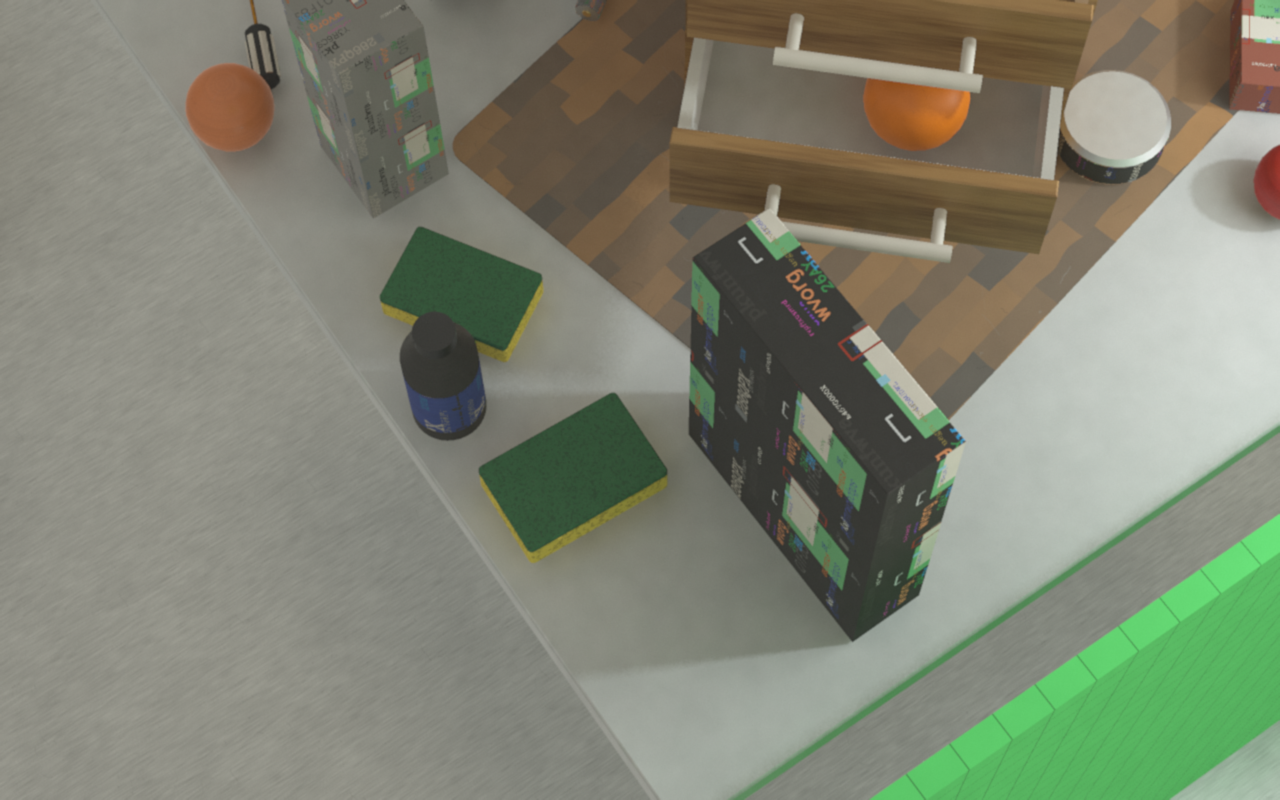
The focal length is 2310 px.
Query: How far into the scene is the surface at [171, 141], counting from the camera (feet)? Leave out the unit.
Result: 9.2
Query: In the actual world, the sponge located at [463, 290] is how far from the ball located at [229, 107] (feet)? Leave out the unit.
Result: 0.7
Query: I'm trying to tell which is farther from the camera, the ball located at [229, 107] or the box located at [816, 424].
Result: ball
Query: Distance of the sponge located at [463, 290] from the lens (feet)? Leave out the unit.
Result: 5.6
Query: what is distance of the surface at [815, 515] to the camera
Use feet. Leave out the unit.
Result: 5.0
